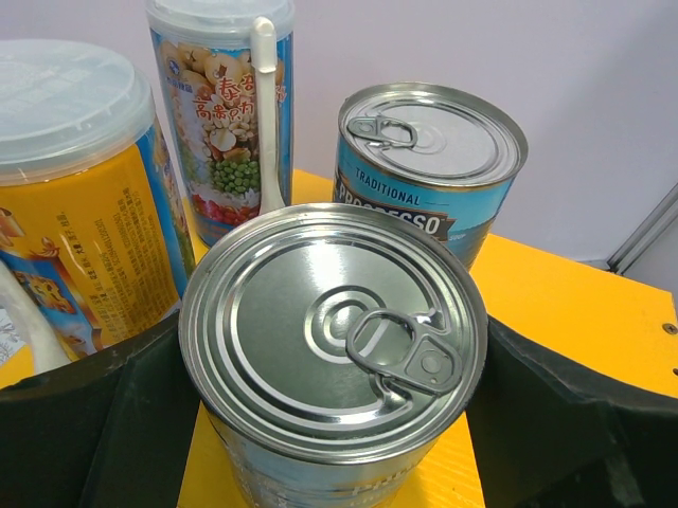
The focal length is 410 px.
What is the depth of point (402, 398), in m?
0.095
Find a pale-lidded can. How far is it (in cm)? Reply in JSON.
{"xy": [333, 327], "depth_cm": 10.7}
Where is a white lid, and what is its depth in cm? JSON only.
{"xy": [215, 23], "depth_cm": 16.7}
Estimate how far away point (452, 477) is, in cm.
19.3
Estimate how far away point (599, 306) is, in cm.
26.9
